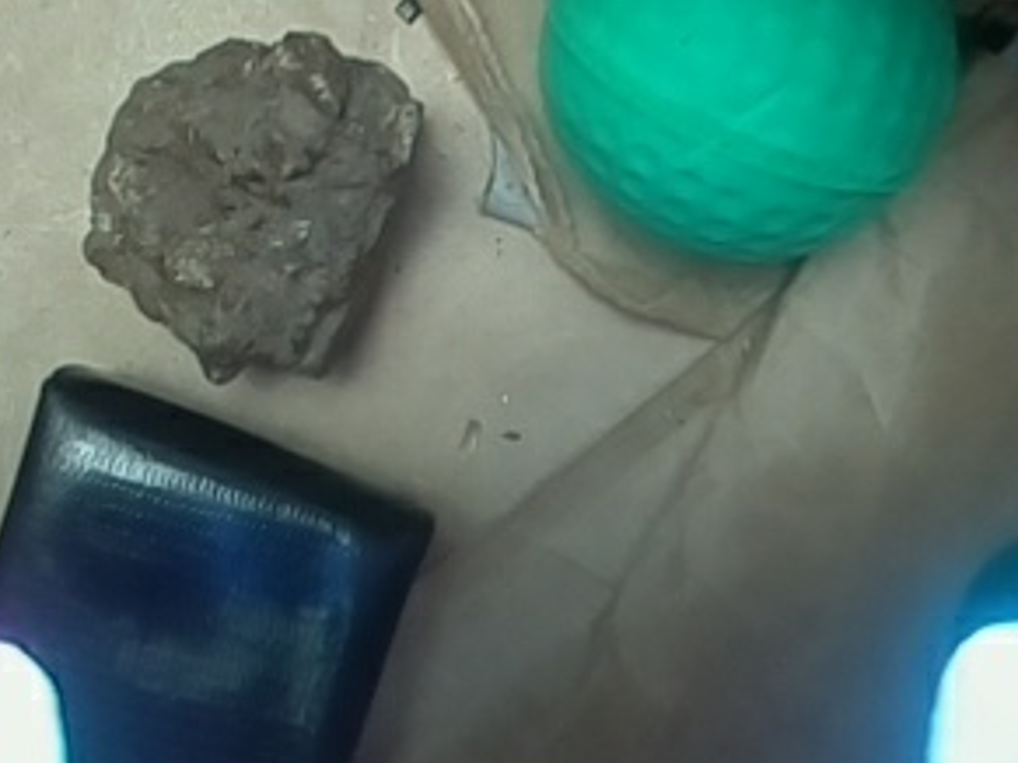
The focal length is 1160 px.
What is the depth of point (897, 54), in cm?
10.1
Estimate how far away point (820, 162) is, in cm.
10.3
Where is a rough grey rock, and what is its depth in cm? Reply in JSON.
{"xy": [253, 162], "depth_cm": 11.0}
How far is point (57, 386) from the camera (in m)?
0.12
